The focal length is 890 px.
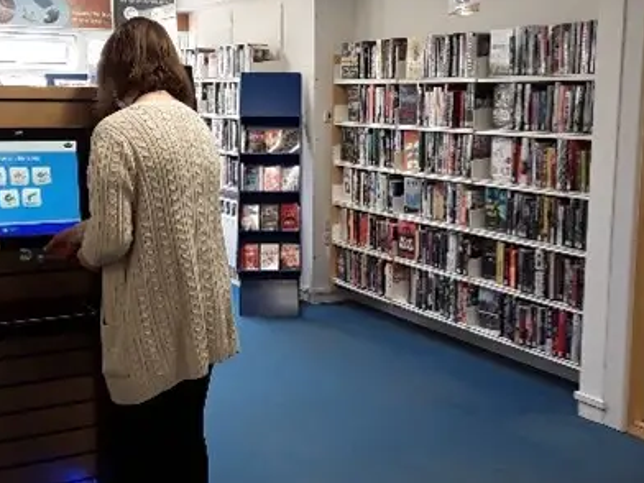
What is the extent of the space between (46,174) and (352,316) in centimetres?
391

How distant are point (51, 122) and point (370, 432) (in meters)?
2.15

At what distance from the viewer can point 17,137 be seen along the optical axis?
2.72m

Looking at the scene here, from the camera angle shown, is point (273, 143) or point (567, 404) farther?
point (273, 143)

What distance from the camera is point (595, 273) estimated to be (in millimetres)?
4348

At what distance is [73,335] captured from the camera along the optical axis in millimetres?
2957

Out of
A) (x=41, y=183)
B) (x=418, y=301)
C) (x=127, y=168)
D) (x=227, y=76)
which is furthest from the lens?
(x=227, y=76)

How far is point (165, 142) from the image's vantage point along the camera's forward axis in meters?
2.30

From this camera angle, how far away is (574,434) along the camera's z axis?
13.8ft

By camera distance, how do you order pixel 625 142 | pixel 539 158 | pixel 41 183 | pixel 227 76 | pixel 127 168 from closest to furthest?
pixel 127 168 < pixel 41 183 < pixel 625 142 < pixel 539 158 < pixel 227 76

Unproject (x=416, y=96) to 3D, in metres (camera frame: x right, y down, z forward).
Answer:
(0.62, -0.96, 5.88)

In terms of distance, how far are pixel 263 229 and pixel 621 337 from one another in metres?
2.92

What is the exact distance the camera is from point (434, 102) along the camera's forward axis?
5704 mm

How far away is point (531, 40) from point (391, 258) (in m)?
1.86

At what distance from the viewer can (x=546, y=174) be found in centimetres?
492

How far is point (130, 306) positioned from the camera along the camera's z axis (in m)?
2.32

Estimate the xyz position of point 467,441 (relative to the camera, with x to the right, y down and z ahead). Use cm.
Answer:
(66, 90, 408)

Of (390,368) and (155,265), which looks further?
(390,368)

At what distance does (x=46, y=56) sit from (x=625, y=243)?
22.0ft

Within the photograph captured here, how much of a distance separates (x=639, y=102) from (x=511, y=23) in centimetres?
152

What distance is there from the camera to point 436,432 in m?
4.18

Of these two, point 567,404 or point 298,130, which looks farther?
point 298,130

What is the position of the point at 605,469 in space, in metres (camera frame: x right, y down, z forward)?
(1.19, 0.95, 3.81)
